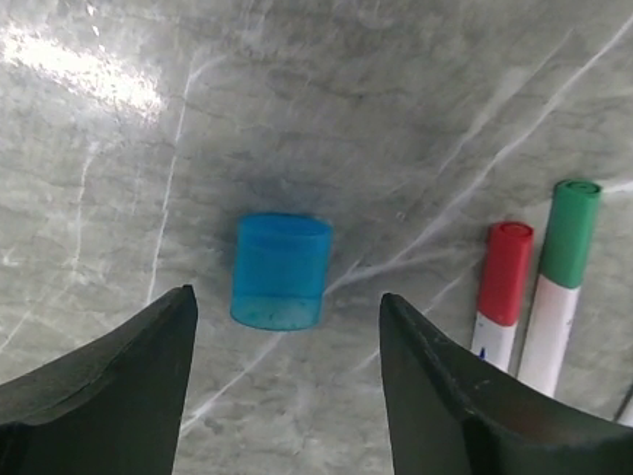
| d(the table at (459, 45), the point at (319, 225)) | 6 cm |
| the table at (459, 45)-the red pen at (502, 296) closer to camera | the table |
| more distant: the blue cap at (281, 268) or the point at (63, 370) | the blue cap at (281, 268) |
| closer: the point at (213, 98) or the point at (357, 281) | the point at (213, 98) |
